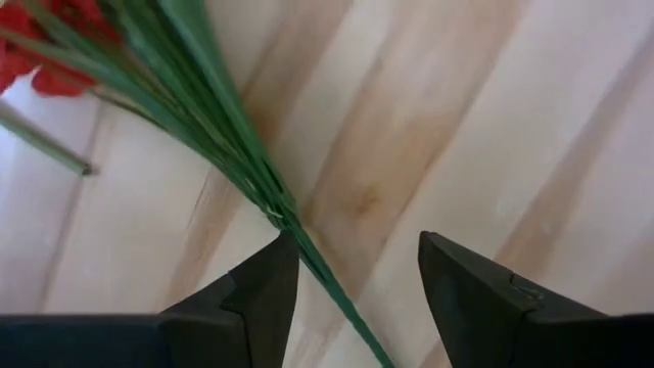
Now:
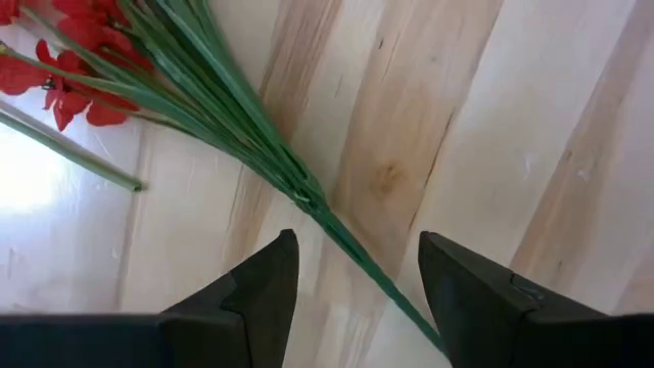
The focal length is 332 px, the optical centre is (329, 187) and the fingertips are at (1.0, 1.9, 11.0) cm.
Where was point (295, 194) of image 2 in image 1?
[268, 208]
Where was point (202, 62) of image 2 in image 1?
[183, 48]
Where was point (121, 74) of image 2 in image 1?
[84, 45]
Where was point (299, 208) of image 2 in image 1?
[270, 221]
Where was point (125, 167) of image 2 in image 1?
[73, 145]
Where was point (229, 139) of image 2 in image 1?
[202, 138]
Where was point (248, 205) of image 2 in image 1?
[213, 208]
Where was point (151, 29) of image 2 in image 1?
[129, 1]
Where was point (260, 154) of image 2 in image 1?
[234, 160]
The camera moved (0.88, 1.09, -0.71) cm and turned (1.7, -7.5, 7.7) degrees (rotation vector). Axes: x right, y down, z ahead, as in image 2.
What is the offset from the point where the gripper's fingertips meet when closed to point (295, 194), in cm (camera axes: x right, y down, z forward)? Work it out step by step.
Match in image 1: (268, 208)
Lens distortion: small
Corrected for the turn = (268, 208) rotated by (-1.7, 7.5, -7.7) degrees = (316, 223)
Shift in y = 223 - 194 = 29 px
Pixels from centre = 223 - 187 = 36 px
Depth = (focal length · move down - pixels from centre · move ahead) / shift = (332 · 1.09 - 36 · (-0.71)) / 29 = (361.88 - (-25.56)) / 29 = 387.44 / 29 = 13.4 cm
Right of the camera = (x - centre x) · depth / focal length = (295 - 329) · 13.4 / 332 = -1.4 cm
Down from the camera = (y - centre y) · depth / focal length = (194 - 187) · 13.4 / 332 = 0.3 cm
Offset = (right, down, depth) - fingertips = (-1.4, 0.3, 13.4) - (1.0, 1.9, 11.0) = (-2.4, -1.6, 2.4) cm
Is that point where the fingertips would close? no
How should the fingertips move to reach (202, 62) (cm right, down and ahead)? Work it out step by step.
Match in image 1: (183, 48)
Lens distortion: small
Corrected for the turn = (183, 48) rotated by (-1.7, 7.5, -7.7) degrees = (218, 83)
Shift in y = 83 - 62 = 21 px
Pixels from centre = 83 - 187 = -104 px
Depth = (focal length · move down - pixels from centre · move ahead) / shift = (332 · 1.09 - (-104) · (-0.71)) / 21 = (361.88 - 73.84) / 21 = 288.04 / 21 = 13.7 cm
Right of the camera = (x - centre x) · depth / focal length = (202 - 329) · 13.7 / 332 = -5.2 cm
Down from the camera = (y - centre y) · depth / focal length = (62 - 187) · 13.7 / 332 = -5.2 cm
Offset = (right, down, depth) - fingertips = (-5.2, -5.2, 13.7) - (1.0, 1.9, 11.0) = (-6.2, -7.1, 2.7) cm
Is that point where the fingertips would close? no
